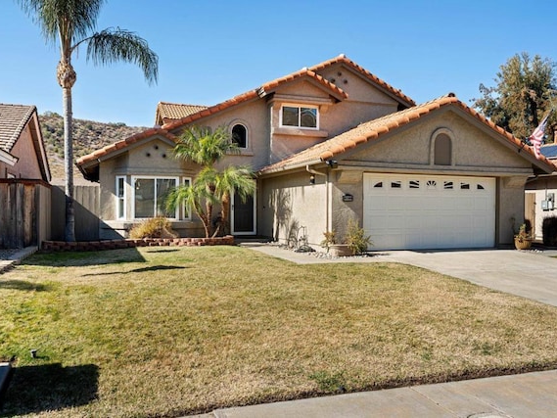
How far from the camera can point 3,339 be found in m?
6.07

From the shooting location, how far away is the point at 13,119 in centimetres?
2007

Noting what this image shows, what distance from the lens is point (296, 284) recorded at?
975 centimetres

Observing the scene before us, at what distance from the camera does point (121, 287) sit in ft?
29.7

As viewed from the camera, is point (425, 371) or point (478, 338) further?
point (478, 338)

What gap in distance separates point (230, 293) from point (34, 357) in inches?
148

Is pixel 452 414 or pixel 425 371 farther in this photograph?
pixel 425 371

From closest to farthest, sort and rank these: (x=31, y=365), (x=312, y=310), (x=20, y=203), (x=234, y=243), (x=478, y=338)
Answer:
1. (x=31, y=365)
2. (x=478, y=338)
3. (x=312, y=310)
4. (x=20, y=203)
5. (x=234, y=243)

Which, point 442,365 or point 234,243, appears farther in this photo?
point 234,243

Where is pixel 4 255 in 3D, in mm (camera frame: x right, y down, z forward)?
(-6577, 1104, 12166)

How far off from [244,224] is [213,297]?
40.1 ft

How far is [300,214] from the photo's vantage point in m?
17.2

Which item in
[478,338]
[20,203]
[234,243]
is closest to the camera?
[478,338]

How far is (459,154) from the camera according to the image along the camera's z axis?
1643 centimetres

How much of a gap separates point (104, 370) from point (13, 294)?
3923mm

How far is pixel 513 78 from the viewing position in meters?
40.0

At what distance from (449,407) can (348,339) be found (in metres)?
1.95

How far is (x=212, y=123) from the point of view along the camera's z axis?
1980cm

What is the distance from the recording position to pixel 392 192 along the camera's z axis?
15957mm

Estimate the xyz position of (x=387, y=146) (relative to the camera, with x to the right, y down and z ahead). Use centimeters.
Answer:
(337, -194, 1553)

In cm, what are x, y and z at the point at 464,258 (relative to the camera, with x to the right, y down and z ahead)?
(531, 142, 1425)

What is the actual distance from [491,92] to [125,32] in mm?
33695

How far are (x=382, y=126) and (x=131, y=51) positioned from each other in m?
9.06
